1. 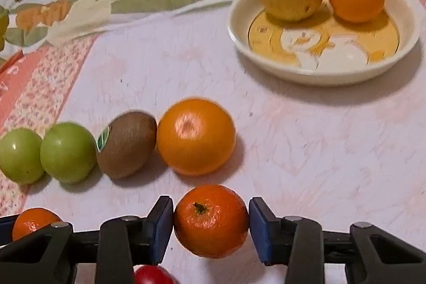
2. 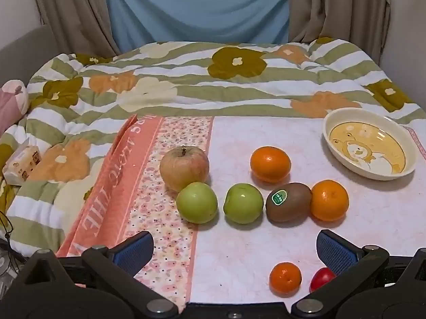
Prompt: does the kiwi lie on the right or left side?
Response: right

